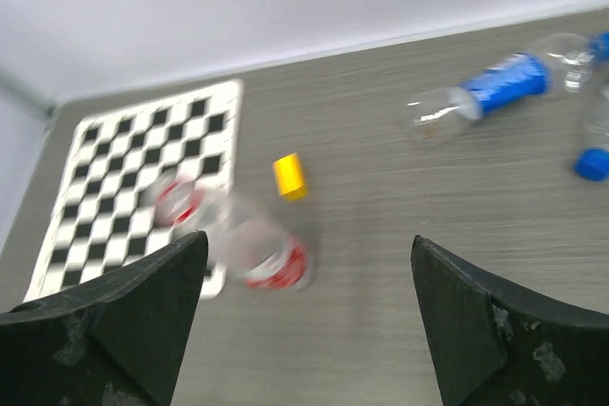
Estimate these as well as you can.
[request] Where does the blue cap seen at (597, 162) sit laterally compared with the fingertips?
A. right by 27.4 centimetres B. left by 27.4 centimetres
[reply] A
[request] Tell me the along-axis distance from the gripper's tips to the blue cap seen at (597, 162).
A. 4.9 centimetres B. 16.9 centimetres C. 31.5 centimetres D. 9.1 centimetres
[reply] B
